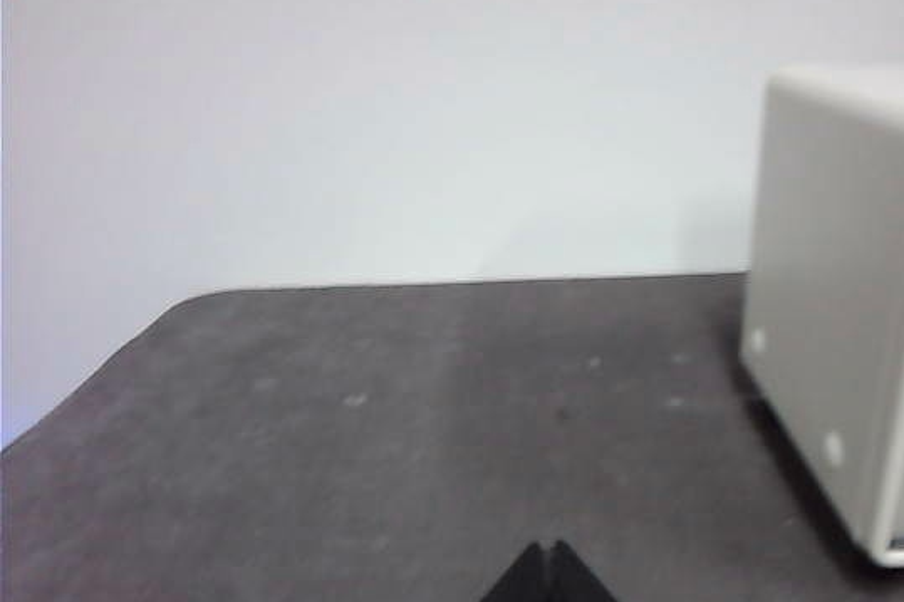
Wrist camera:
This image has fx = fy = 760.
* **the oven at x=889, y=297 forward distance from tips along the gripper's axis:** 176 mm
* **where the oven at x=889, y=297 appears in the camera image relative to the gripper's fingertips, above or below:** Above
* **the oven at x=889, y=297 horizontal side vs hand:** Right
